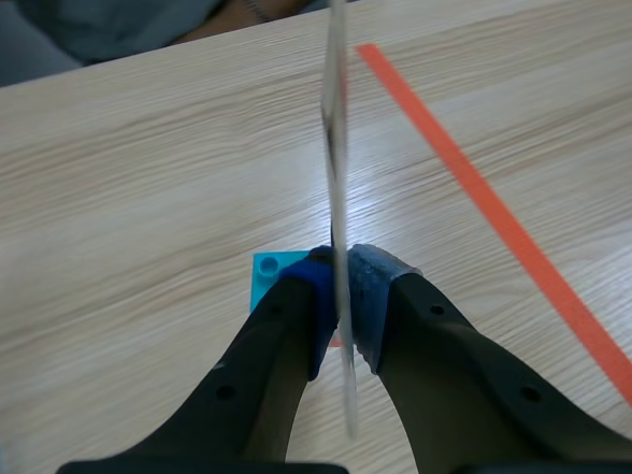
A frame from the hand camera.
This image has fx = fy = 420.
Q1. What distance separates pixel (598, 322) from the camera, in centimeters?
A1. 27 centimetres

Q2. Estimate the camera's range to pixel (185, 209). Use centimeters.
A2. 29 centimetres

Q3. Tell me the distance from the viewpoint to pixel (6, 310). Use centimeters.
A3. 25 centimetres

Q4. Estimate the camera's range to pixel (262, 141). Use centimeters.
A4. 32 centimetres

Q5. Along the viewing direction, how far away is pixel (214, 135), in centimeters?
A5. 32 centimetres

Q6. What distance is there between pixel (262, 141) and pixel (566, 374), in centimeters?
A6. 26 centimetres

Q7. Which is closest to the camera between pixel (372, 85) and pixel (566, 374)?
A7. pixel (566, 374)

